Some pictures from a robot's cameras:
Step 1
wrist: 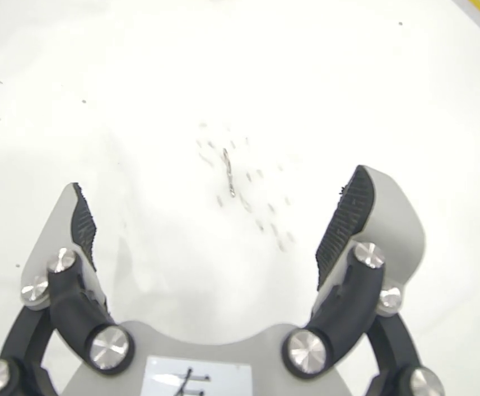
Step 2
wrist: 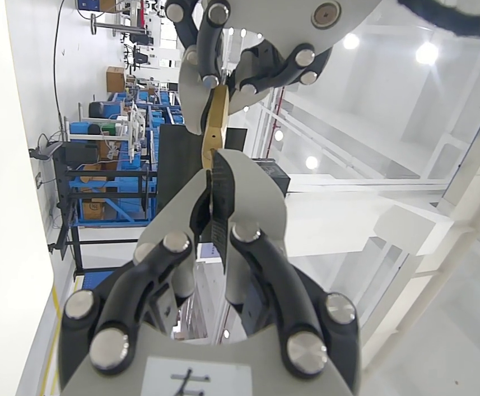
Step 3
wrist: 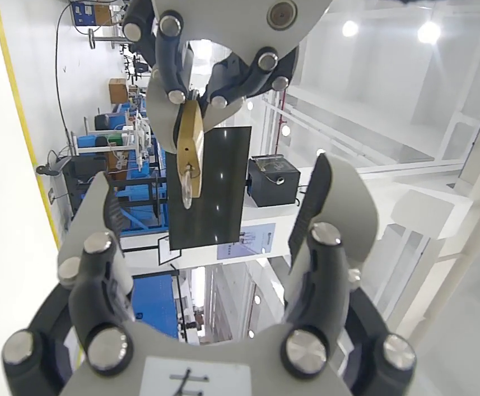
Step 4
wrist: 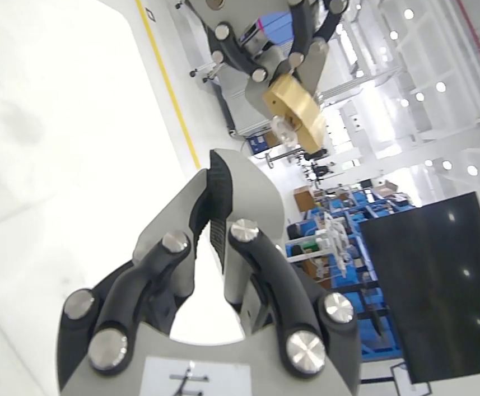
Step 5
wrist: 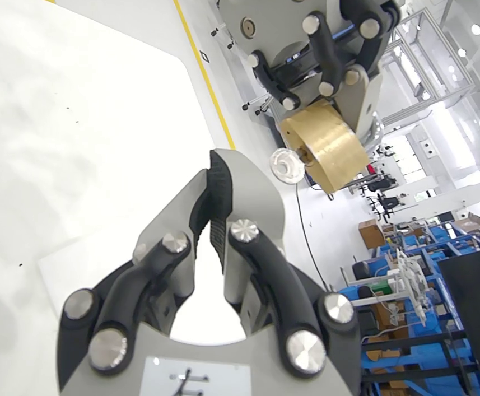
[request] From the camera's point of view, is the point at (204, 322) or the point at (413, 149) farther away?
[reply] the point at (413, 149)
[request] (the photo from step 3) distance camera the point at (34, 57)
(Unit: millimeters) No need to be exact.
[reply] about 1861 millimeters
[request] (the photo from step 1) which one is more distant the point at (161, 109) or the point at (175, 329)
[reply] the point at (161, 109)
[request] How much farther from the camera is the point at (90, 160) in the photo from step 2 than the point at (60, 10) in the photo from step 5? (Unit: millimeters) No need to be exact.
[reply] 1909 millimeters
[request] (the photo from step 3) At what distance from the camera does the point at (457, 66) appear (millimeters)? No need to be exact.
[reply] about 3041 millimeters
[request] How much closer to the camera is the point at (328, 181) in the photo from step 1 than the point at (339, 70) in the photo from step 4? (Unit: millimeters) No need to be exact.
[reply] 2987 millimeters
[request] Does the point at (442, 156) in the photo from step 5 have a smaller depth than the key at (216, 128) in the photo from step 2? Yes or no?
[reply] no
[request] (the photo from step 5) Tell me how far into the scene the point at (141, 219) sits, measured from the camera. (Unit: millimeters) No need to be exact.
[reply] about 407 millimeters
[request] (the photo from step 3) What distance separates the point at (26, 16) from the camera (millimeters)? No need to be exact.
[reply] about 1684 millimeters
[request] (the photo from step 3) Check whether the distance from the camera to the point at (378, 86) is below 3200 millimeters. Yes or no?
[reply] no
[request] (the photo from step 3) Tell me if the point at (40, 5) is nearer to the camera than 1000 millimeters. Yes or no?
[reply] no
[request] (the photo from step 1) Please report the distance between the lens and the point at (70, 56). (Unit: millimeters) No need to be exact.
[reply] about 241 millimeters
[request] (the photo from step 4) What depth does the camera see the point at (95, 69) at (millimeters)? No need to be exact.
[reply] about 437 millimeters
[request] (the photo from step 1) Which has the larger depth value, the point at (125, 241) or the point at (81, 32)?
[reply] the point at (81, 32)
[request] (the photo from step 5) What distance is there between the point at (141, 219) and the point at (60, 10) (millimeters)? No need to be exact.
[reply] about 392 millimeters
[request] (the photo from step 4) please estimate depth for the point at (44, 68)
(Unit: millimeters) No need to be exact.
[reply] about 337 millimeters
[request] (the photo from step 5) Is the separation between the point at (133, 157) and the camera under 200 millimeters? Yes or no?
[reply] no
